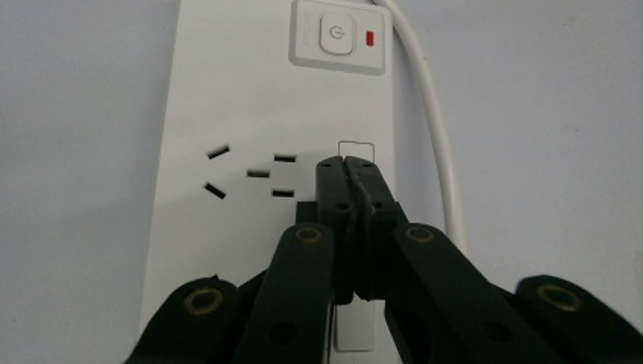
[request] From the camera, how far is the strip at (244, 91) (millimeters)?
[reply] Around 121 millimeters
[request] Is the power button in excess of 260 millimeters from the lens?
[reply] No
[request] checking depth order, the spot at (442, 251) or the spot at (182, 193) nearer the camera?
[reply] The spot at (442, 251)
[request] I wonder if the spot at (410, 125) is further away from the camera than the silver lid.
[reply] The camera can't see the silver lid from here.
[request] What is the direct line distance between the spot at (452, 178) and the spot at (216, 158) (millimeters)?
[reply] Around 90 millimeters
